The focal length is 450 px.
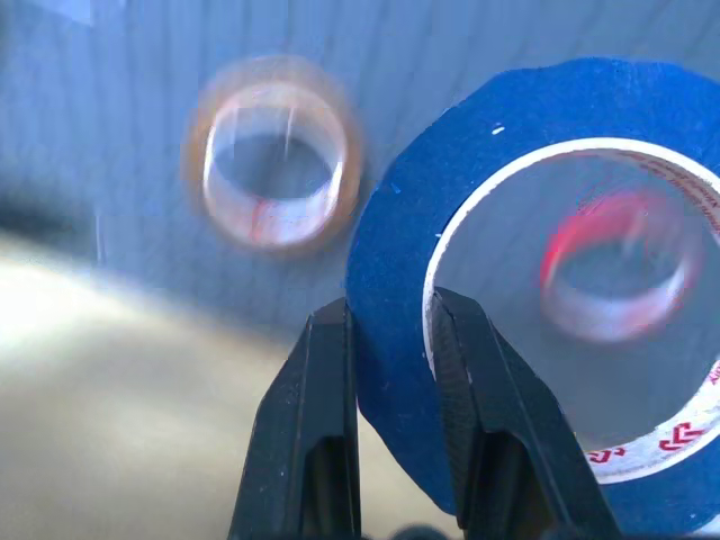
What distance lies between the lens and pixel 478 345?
7.7cm

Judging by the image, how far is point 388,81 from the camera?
237 mm

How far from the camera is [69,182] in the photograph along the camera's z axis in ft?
1.061

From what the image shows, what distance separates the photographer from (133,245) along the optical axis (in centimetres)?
34.6

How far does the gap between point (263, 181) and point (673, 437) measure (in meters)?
0.241

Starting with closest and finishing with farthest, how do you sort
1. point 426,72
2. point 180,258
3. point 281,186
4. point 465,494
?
point 465,494 → point 426,72 → point 281,186 → point 180,258

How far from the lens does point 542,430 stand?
62 millimetres

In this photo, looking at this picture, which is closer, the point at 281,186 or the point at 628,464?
the point at 628,464

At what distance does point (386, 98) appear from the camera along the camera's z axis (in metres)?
0.241

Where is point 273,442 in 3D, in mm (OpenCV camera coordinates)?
(-11, 25, 62)

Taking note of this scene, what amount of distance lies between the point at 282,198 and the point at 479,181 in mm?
205

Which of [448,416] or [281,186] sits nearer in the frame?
[448,416]

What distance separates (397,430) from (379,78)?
198 millimetres

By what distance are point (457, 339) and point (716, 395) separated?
77 mm

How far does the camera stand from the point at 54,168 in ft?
1.044

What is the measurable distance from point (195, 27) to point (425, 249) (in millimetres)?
221

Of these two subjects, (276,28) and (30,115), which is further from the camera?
(30,115)

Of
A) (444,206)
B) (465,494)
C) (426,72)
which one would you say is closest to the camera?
(465,494)

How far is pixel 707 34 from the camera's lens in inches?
8.06

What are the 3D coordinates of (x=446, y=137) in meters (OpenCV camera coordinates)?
(0.020, -0.028, 0.095)

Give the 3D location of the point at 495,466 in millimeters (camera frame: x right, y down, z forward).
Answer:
(21, 29, 65)

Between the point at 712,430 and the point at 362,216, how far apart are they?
9.6 centimetres

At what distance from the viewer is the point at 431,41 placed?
0.734 ft
